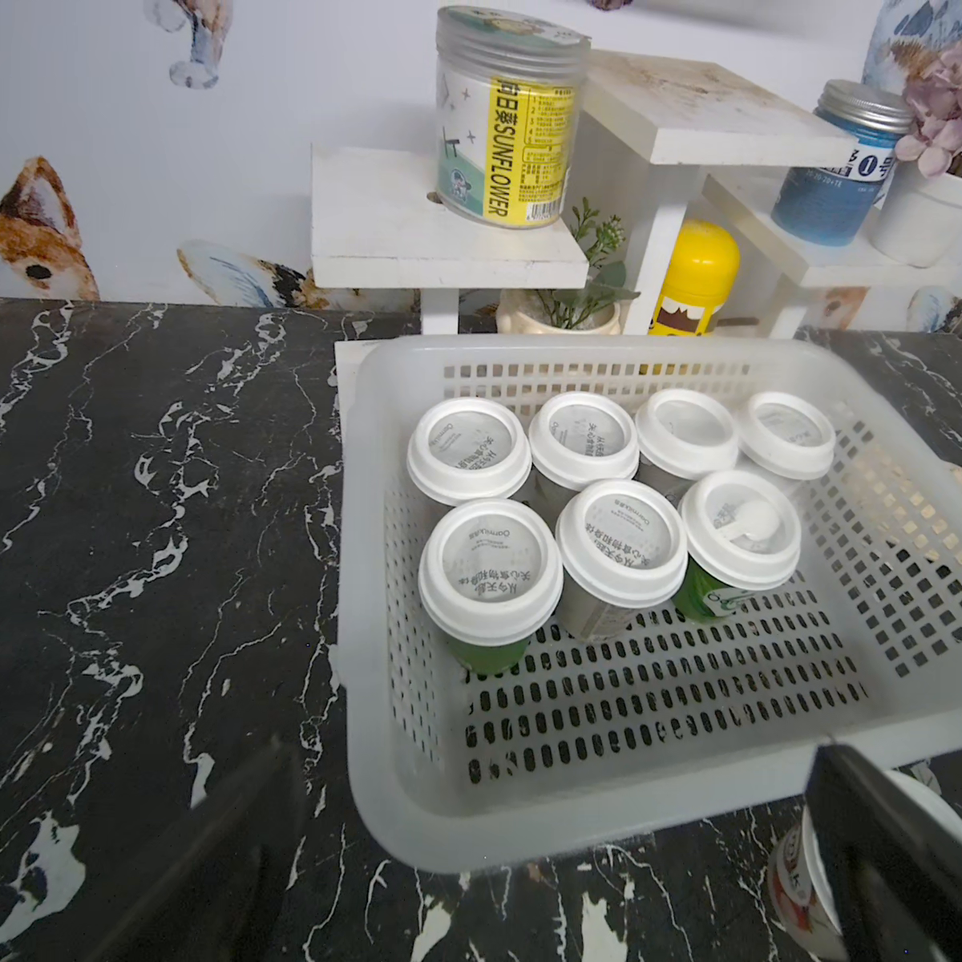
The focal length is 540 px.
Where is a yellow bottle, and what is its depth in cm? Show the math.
Location: (707, 258)
Edge pixels: (666, 274), (729, 294)
Apparent size = sqrt((729 - 666)^2 + (294 - 274)^2) = 66 px
Real size: about 5.4 cm
Depth = focal length * real size / apparent size = 540 * 5.4 / 66 = 44.2 cm
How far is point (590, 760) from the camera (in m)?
0.279
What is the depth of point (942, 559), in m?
0.323
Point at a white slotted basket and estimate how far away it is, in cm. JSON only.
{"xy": [915, 649], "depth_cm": 33.7}
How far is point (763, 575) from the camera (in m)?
0.290
